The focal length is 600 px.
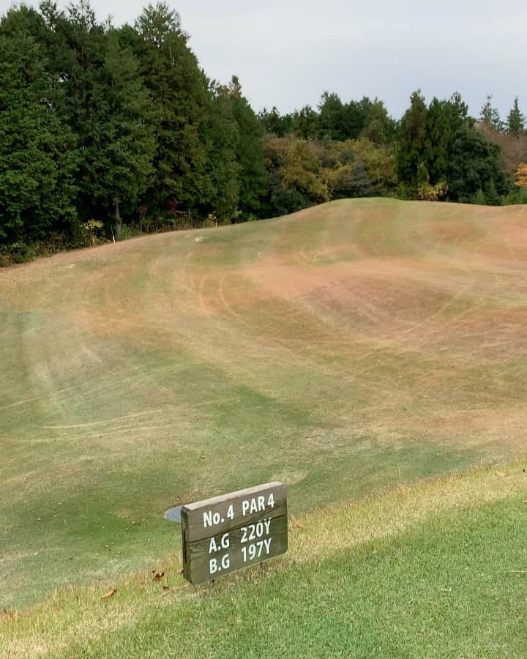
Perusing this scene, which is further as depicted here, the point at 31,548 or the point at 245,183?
the point at 245,183

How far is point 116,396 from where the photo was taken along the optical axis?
12.2 metres

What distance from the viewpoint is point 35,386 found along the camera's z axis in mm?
13188

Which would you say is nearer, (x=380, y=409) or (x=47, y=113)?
(x=380, y=409)

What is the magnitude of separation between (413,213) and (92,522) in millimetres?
23639

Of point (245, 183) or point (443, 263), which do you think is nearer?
point (443, 263)

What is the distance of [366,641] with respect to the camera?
10.8 feet

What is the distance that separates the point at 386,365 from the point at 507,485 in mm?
7204

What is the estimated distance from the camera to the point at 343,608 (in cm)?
364

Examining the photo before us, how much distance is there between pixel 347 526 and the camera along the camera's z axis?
204 inches

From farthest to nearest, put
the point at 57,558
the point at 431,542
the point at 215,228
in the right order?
the point at 215,228 → the point at 57,558 → the point at 431,542

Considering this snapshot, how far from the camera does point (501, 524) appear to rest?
186 inches

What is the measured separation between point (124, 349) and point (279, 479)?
25.0 ft

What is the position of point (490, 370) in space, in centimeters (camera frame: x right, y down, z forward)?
(458, 82, 1216)

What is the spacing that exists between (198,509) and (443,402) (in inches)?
319

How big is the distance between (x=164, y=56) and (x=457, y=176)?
73.8 feet

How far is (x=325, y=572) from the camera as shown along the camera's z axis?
410 cm

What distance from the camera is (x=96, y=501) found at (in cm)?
799

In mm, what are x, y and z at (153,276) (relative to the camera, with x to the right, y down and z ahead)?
(-3868, -1863, 21125)

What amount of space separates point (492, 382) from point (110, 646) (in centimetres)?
979

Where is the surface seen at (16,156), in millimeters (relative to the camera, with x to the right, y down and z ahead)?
(-9836, -6892, 23953)

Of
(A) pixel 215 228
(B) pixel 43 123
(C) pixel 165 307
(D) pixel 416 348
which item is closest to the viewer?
(D) pixel 416 348

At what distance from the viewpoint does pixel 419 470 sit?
8.02m
